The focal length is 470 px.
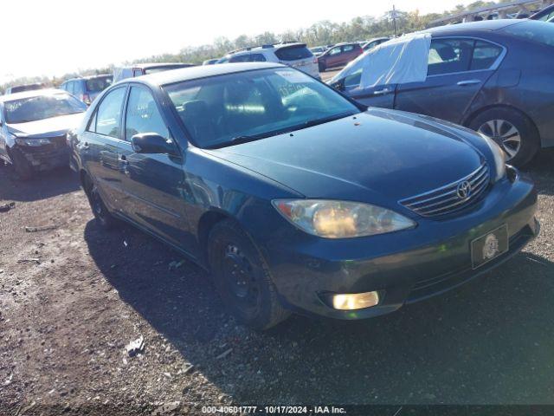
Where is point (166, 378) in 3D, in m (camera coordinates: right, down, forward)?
(-0.66, 1.02, 2.84)

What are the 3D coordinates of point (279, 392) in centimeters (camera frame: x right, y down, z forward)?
(1, 99, 254)

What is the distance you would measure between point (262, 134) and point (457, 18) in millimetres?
32789

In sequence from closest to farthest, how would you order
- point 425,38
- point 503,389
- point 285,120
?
point 503,389 → point 285,120 → point 425,38

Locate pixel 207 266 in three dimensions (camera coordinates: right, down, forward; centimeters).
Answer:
(-49, 41, 336)

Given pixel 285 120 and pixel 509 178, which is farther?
pixel 285 120

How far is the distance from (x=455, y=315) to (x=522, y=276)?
652mm

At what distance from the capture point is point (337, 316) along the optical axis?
2457 millimetres

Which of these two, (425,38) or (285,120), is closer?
(285,120)

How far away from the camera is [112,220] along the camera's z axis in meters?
5.36

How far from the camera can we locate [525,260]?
336 cm

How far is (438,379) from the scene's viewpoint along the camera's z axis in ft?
7.93

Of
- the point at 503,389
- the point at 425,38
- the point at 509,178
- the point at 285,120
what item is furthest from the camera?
the point at 425,38

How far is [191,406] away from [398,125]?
2299 millimetres

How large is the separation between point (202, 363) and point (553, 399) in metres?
1.87

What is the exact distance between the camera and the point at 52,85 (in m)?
40.0

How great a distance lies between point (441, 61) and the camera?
215 inches

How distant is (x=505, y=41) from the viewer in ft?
16.2

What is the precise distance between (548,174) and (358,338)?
3294 millimetres

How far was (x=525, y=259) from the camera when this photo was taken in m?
3.37

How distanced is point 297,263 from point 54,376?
1821 mm

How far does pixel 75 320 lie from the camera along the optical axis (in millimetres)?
3670

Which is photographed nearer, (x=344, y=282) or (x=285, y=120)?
(x=344, y=282)
